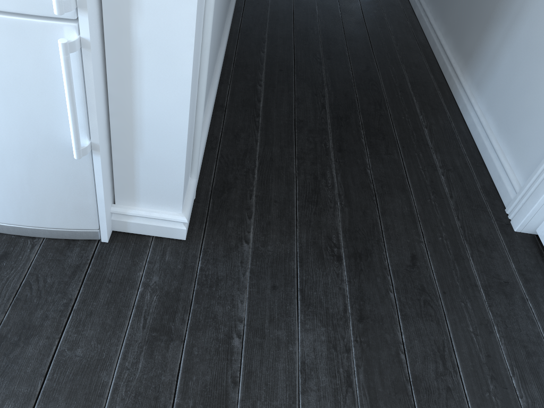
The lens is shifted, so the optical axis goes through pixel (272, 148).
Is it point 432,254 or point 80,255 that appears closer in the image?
point 80,255

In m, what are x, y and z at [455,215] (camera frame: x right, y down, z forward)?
(0.78, 0.29, 1.99)

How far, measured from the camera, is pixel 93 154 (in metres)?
1.33

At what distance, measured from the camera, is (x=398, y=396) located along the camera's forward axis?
1374 mm

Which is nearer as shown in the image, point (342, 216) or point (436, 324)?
point (436, 324)

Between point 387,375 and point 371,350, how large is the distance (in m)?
0.08

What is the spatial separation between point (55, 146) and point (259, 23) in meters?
1.97

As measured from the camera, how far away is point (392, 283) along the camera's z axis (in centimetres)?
168

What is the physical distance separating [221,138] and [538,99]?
4.54 feet

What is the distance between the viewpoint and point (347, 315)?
1.55 metres

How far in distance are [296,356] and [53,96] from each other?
1011 millimetres

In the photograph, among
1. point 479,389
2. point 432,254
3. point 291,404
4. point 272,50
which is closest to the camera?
point 291,404

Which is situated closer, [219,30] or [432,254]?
[432,254]

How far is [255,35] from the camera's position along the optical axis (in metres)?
2.88

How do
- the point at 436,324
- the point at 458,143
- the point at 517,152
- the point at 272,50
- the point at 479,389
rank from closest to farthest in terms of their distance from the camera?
the point at 479,389 < the point at 436,324 < the point at 517,152 < the point at 458,143 < the point at 272,50

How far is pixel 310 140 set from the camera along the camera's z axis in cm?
220

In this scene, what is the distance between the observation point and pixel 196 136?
1.59 meters

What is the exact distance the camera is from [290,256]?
1.69 meters

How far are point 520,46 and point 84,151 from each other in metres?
1.97

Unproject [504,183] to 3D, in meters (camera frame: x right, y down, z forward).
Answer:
(1.05, 0.16, 2.11)

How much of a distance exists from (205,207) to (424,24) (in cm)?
236

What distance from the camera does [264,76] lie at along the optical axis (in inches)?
100

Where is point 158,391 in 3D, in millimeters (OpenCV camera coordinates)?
(-310, 662, 1271)
